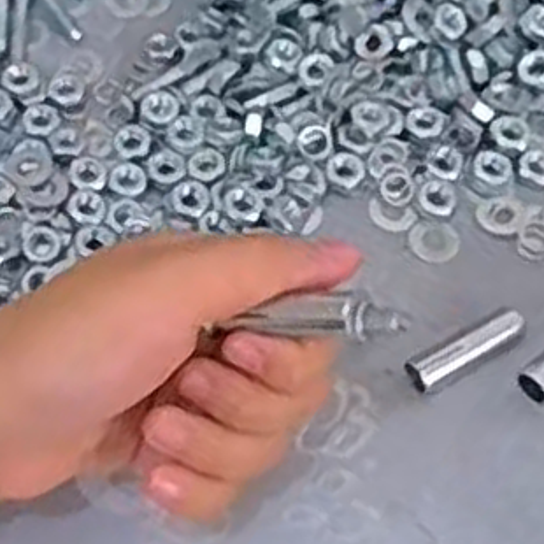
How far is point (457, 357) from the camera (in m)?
0.36
